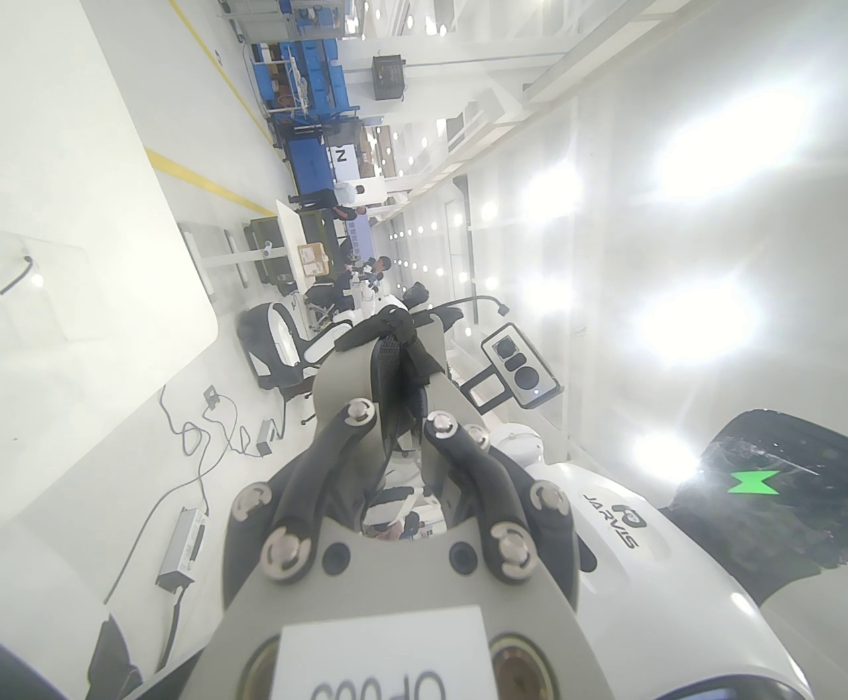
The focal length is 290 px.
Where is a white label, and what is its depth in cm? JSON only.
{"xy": [377, 652], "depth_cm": 5.1}
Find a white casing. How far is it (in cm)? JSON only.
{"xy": [662, 596], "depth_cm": 29.3}
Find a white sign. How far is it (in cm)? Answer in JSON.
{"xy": [341, 156], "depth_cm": 595.5}
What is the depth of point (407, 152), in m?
6.743
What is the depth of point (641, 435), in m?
3.768
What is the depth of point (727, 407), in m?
2.948
